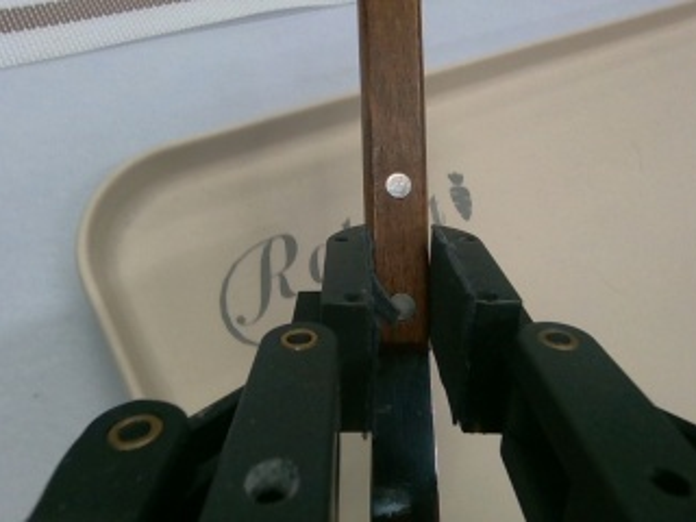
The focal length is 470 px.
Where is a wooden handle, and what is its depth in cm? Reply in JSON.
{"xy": [401, 153], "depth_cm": 10.0}
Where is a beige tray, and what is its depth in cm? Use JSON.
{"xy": [623, 135], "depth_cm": 21.6}
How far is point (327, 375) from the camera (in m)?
0.064
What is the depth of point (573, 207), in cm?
19.0
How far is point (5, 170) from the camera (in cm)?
14.1
